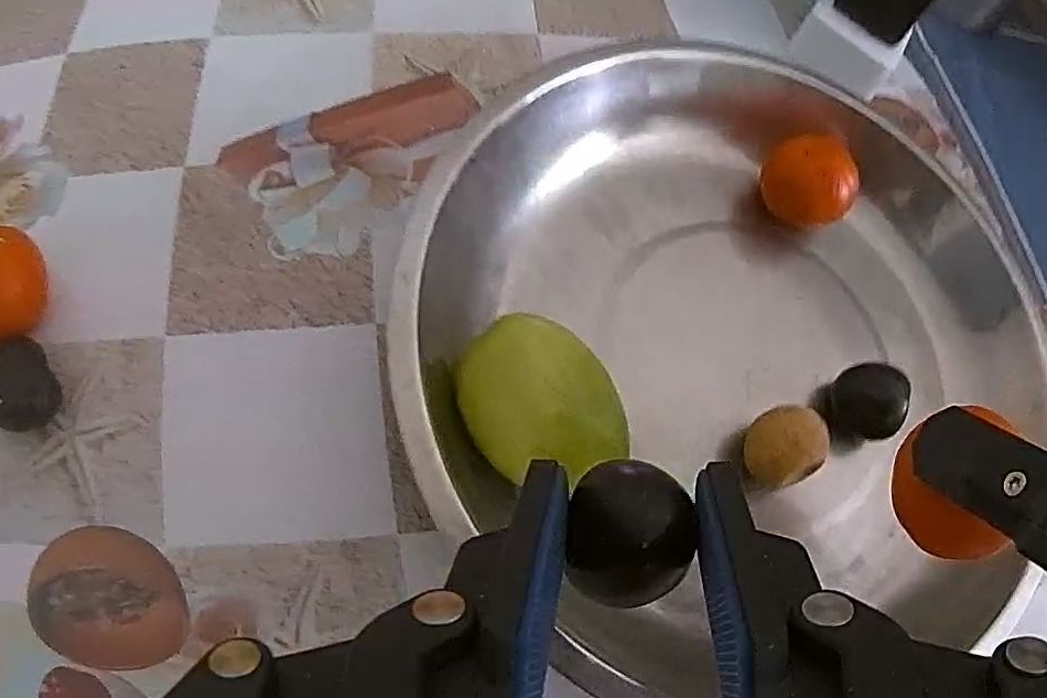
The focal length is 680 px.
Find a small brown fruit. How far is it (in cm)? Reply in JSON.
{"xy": [786, 447], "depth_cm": 19.0}
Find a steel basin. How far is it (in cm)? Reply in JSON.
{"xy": [503, 188], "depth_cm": 20.2}
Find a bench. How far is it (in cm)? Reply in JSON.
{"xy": [172, 77], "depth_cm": 20.0}
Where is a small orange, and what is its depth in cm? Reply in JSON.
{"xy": [808, 179], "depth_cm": 23.2}
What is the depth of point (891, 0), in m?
0.27
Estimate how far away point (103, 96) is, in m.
0.19
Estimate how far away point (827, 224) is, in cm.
24.2
